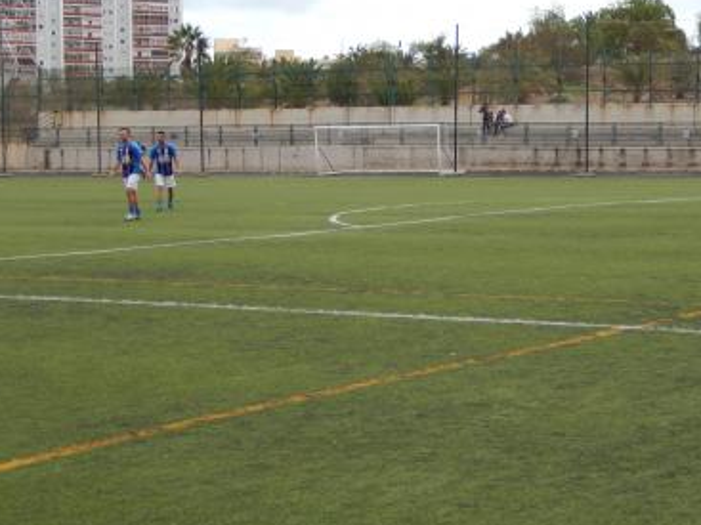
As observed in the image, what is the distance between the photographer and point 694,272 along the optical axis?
16.5 metres

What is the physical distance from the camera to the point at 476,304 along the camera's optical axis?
13.7m

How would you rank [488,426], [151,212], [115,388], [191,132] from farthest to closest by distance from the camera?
[191,132] > [151,212] > [115,388] > [488,426]

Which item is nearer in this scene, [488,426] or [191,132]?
[488,426]

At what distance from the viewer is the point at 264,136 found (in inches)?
2865

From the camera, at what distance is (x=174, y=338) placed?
39.0 feet

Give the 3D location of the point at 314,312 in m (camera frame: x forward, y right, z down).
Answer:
(13.39, -0.31, 0.43)

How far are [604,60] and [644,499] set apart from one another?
62.9 m

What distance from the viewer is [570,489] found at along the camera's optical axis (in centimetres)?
676

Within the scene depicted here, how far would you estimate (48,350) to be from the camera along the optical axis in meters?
11.4

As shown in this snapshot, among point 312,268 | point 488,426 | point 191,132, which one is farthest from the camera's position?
point 191,132

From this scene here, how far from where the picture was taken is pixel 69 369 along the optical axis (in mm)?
10477

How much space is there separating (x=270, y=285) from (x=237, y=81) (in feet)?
206

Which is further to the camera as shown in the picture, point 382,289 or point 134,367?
point 382,289

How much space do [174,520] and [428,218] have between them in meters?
20.8

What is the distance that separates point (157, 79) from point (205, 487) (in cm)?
7345

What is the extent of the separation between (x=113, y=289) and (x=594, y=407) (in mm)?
7925

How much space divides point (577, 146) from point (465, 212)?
3253cm

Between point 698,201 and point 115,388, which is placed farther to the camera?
point 698,201

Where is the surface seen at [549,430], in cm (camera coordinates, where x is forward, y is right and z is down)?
(804, 104, 88)

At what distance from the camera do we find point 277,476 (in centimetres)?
713

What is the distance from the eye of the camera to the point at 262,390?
31.0ft

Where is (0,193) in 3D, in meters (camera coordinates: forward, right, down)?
(44.46, -9.92, -1.95)
